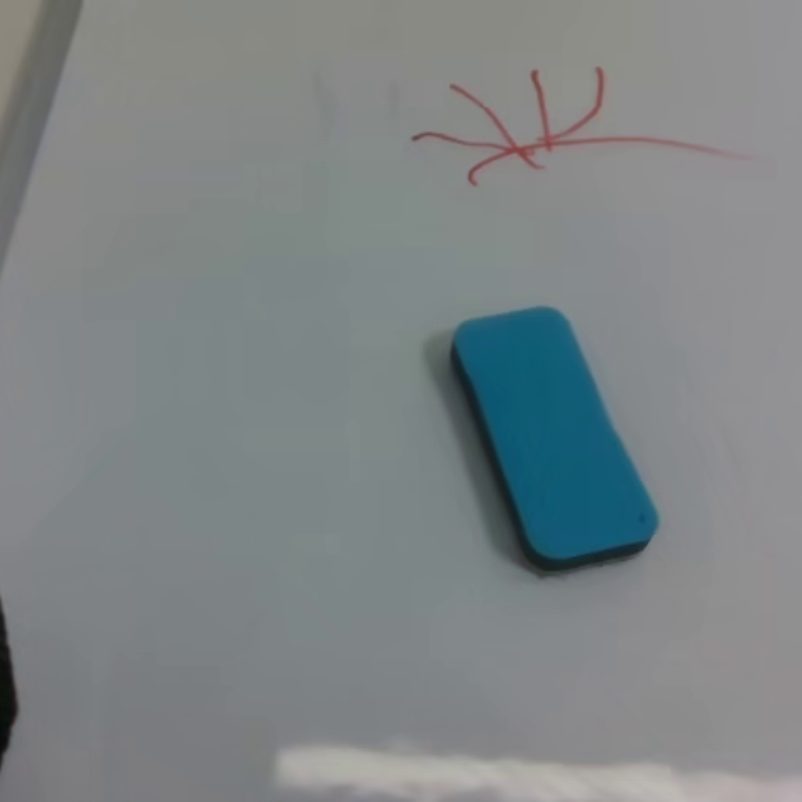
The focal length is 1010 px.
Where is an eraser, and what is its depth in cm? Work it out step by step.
Location: (550, 435)
Endpoints: (507, 314), (602, 559)
Size in pixels = √((602 − 507)² + (559 − 314)²) = 263 px
Physical size ≈ 10.4 cm
Depth = focal length × physical size / size in pixels = 1010 × 10.4 / 263 = 39.9 cm
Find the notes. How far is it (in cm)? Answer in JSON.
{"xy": [545, 144], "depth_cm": 46.3}
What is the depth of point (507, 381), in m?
0.391
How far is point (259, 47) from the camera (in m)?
0.502
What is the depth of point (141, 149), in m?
0.470
